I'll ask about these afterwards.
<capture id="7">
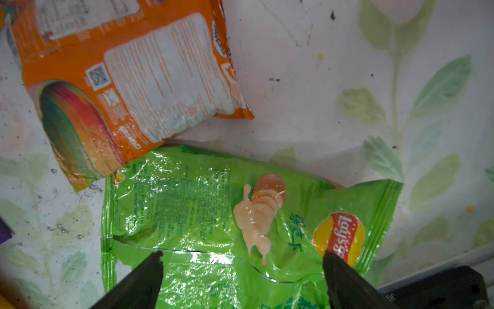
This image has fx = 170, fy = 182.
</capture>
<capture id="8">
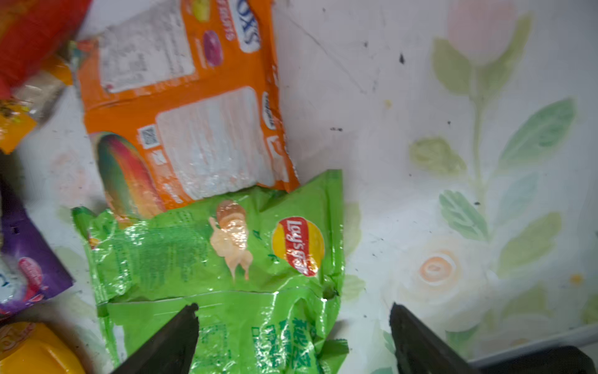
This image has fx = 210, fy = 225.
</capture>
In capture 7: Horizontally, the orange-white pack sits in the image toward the left.
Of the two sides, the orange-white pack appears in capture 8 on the left.
